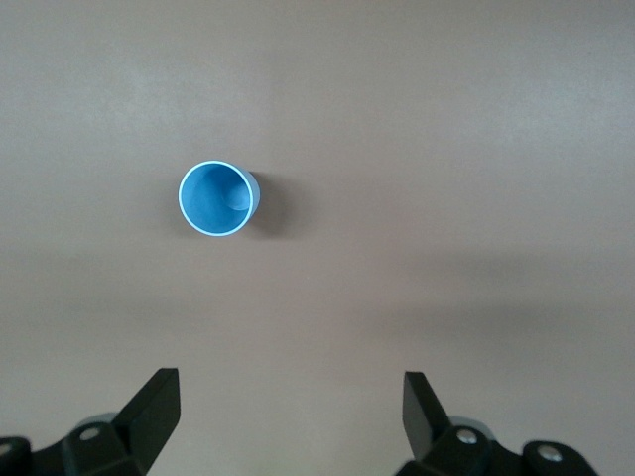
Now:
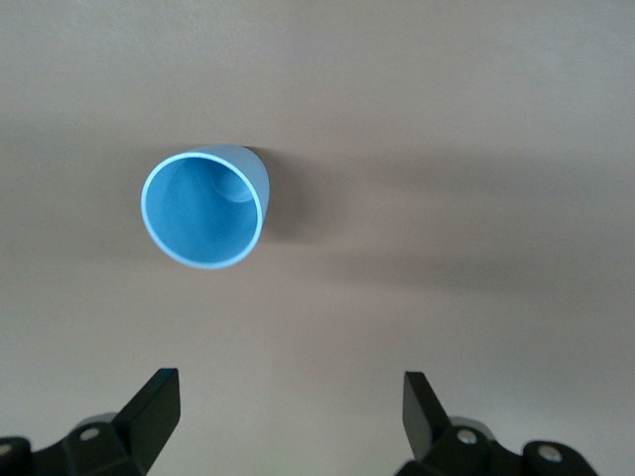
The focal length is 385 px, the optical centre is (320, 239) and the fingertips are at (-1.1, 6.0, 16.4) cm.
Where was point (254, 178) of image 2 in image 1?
[252, 184]
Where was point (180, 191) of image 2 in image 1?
[200, 196]
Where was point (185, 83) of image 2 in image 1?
[204, 131]
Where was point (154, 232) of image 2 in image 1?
[184, 210]
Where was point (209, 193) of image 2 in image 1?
[220, 202]
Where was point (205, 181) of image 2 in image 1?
[217, 194]
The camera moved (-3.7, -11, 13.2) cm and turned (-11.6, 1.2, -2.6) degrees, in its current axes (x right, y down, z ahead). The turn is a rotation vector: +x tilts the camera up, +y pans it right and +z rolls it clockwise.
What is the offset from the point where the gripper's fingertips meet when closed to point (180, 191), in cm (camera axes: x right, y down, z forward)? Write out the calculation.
In image 1: (200, 196)
Lens distortion: small
Corrected for the turn = (200, 196) rotated by (11.6, -1.2, 2.6) degrees = (189, 108)
Shift in y = 108 - 191 = -83 px
Pixels from centre = 108 - 239 = -131 px
Depth = (focal length * move down - pixels from centre * move ahead) / shift = (385 * (-11) - (-131) * 13.2) / (-83) = (-4235 - (-1729.2)) / (-83) = -2505.8 / (-83) = 30.2 cm
Right of the camera = (x - centre x) * depth / focal length = (180 - 320) * 30.2 / 385 = -11.0 cm
Down from the camera = (y - centre y) * depth / focal length = (191 - 239) * 30.2 / 385 = -3.8 cm
From the fingertips = (right, down, depth) - fingertips = (-11.0, -3.8, 30.2) - (-1.1, 6.0, 16.4) = (-9.9, -9.8, 13.8) cm
Between the fingers? no
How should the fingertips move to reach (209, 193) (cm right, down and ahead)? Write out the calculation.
In image 1: (220, 202)
Lens distortion: small
Corrected for the turn = (220, 202) rotated by (11.6, -1.2, 2.6) degrees = (211, 115)
Shift in y = 115 - 193 = -78 px
Pixels from centre = 115 - 239 = -124 px
Depth = (focal length * move down - pixels from centre * move ahead) / shift = (385 * (-11) - (-124) * 13.2) / (-78) = (-4235 - (-1636.8)) / (-78) = -2598.2 / (-78) = 33.3 cm
Right of the camera = (x - centre x) * depth / focal length = (209 - 320) * 33.3 / 385 = -9.6 cm
Down from the camera = (y - centre y) * depth / focal length = (193 - 239) * 33.3 / 385 = -4.0 cm
From the fingertips = (right, down, depth) - fingertips = (-9.6, -4.0, 33.3) - (-1.1, 6.0, 16.4) = (-8.5, -10.0, 16.9) cm
Between the fingers? no
